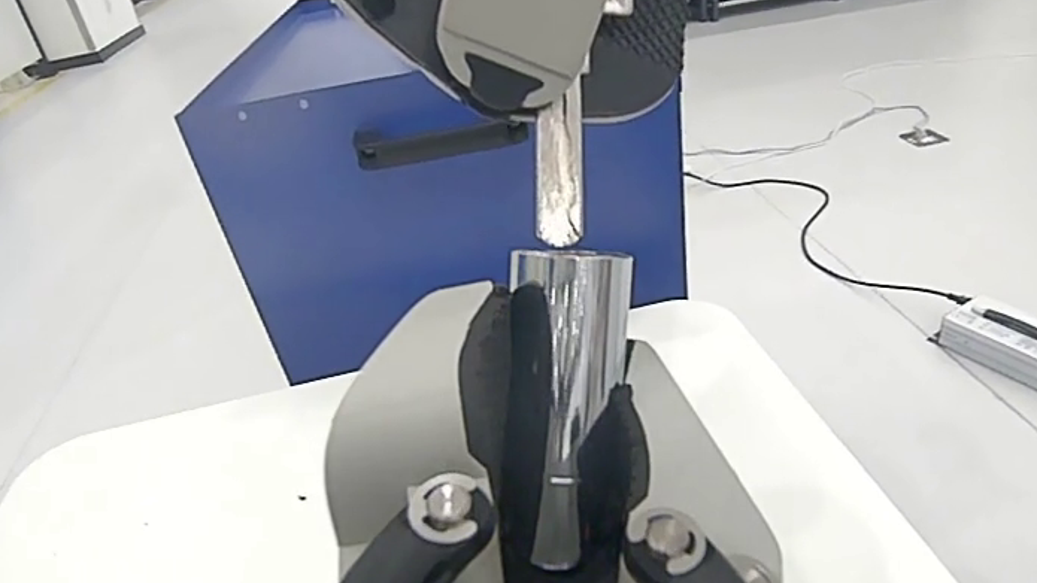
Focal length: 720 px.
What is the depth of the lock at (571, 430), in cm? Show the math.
Actual span ≈ 4.7 cm
Edge pixels: (571, 251), (571, 567)
Span in the image = 567 - 251 = 316 px
Depth = focal length * actual span / span in the image = 720 * 4.7 / 316 = 10.7 cm
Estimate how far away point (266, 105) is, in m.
0.559
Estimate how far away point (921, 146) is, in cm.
238.6
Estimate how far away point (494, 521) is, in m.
0.084
